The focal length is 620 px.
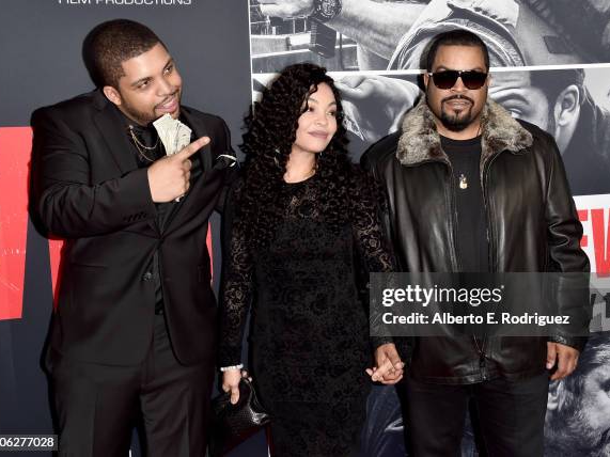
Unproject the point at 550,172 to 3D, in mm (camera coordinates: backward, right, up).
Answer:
(-2600, 1030, 235)

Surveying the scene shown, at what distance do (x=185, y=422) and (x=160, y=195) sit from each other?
40.2 inches

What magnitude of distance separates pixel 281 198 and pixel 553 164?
117 centimetres

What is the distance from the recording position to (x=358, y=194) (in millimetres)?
2420

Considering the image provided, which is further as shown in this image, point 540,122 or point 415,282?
point 540,122

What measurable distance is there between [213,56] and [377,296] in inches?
57.1

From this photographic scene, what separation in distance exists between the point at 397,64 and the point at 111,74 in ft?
4.89

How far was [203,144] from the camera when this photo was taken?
2.20m

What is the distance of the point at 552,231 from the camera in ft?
8.54

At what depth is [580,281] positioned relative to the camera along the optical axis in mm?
2616

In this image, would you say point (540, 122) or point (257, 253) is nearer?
point (257, 253)

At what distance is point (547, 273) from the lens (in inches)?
104

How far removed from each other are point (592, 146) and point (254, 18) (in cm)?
188

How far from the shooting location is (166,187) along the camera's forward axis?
2.10 m

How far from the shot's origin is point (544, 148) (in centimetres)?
263

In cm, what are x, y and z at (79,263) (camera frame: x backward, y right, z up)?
(-240, -87, -13)

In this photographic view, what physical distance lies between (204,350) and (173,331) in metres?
0.19

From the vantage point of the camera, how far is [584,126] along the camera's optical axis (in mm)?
3258

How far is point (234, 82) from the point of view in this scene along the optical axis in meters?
3.11

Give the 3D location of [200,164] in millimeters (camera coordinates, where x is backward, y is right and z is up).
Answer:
(-2520, -423, 257)
